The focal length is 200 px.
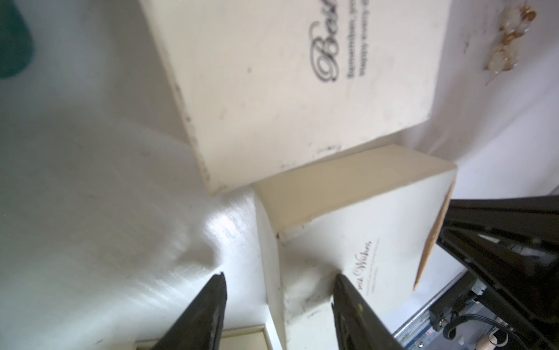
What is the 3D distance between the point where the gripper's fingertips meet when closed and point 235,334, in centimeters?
6.1

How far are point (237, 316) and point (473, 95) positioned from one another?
0.21 m

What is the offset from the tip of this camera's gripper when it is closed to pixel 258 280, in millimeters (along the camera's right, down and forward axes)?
(-12, 9, 22)

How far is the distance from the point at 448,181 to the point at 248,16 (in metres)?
0.11

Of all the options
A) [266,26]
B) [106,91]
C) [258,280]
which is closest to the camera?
[266,26]

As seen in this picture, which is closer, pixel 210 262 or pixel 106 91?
pixel 106 91

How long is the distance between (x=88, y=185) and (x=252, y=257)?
0.08m

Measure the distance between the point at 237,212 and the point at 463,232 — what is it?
0.16 metres

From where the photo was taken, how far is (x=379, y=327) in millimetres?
64

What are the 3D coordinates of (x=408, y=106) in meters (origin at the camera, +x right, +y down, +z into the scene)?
(0.042, -0.020, 0.063)

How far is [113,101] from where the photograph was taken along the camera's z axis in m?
0.06

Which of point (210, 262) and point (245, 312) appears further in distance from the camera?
point (245, 312)

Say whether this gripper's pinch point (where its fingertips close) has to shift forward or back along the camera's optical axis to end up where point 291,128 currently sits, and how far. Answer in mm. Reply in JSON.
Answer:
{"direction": "back", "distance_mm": 45}

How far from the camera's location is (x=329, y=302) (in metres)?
0.09

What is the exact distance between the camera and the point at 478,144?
0.519ft

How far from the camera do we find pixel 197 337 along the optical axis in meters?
0.07

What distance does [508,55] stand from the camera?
0.12m

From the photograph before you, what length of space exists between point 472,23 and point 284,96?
137 millimetres

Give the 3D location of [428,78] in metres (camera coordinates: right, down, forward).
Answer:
(0.048, -0.028, 0.062)

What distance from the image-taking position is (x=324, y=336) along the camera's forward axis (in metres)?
0.10

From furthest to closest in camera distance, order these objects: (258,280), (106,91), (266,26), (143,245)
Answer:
1. (258,280)
2. (143,245)
3. (106,91)
4. (266,26)

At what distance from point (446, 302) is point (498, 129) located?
224 millimetres

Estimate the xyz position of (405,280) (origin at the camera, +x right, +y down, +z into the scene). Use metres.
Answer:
(0.074, 0.059, 0.114)

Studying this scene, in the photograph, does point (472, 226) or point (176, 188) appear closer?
point (176, 188)

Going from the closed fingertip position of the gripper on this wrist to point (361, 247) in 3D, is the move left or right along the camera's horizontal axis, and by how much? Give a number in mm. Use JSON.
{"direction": "right", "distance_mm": 36}

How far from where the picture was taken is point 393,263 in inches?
3.96

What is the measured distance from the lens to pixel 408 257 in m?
0.10
